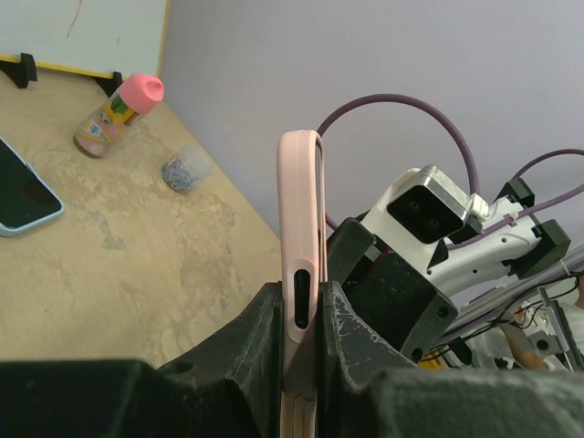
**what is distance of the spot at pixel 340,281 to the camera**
0.237 metres

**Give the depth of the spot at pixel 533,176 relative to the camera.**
0.693 metres

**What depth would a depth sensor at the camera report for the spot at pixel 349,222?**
0.240 metres

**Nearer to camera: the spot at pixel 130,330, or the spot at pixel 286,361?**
the spot at pixel 286,361

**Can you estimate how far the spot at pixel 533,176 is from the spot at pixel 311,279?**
0.731 metres

